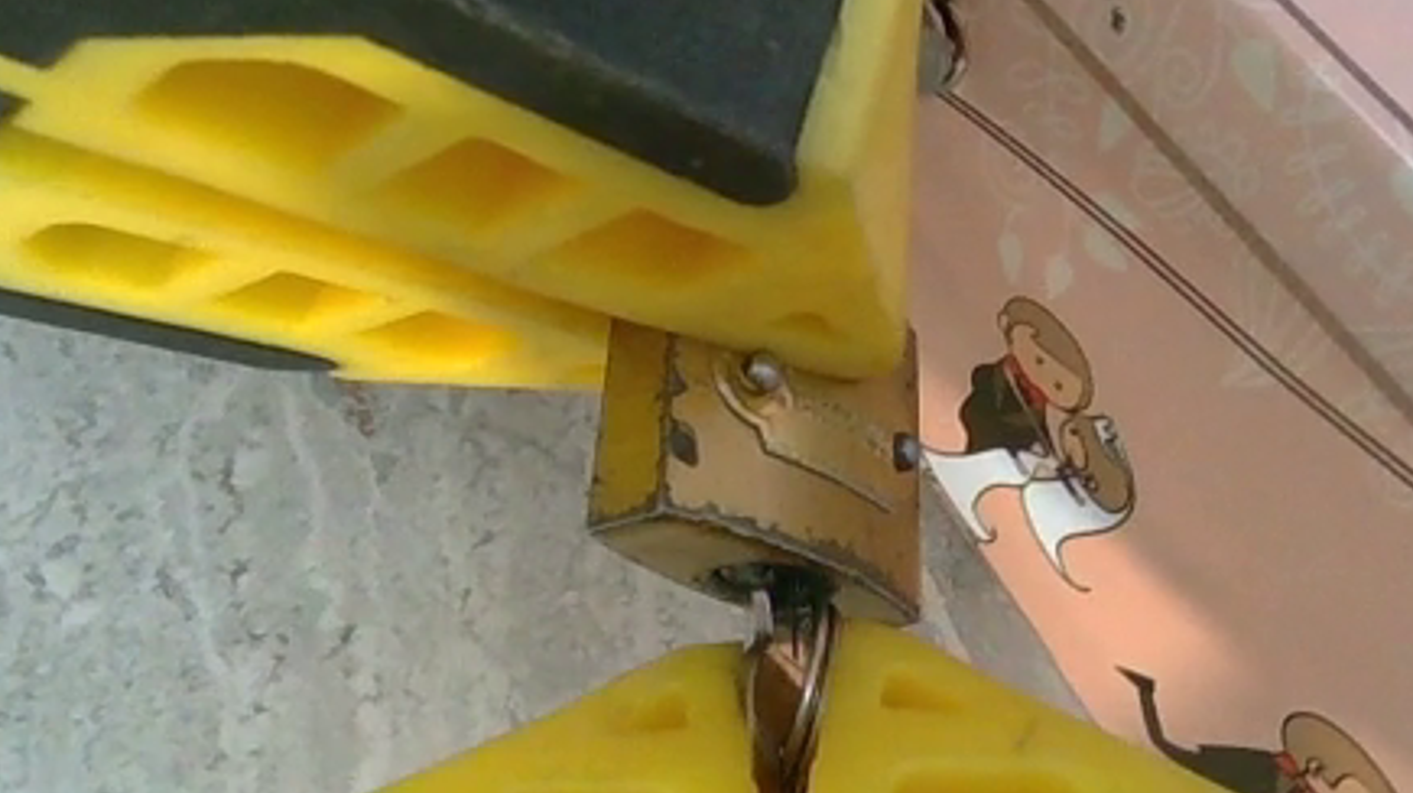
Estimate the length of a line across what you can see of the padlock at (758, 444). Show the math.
Actual size ≈ 1.7 cm
Edge pixels: (752, 593), (763, 356)
Apparent size = √((763 - 752)² + (593 - 356)²) = 237 px
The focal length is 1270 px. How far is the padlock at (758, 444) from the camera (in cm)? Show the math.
Distance from the camera = focal length · actual size / apparent size = 1270 · 1.7 / 237 = 9.1 cm
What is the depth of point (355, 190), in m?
0.07
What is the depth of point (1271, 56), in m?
0.10
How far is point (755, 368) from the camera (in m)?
0.09
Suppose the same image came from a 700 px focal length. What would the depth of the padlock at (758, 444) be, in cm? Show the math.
Distance from the camera = focal length · actual size / apparent size = 700 · 1.7 / 237 = 5.0 cm
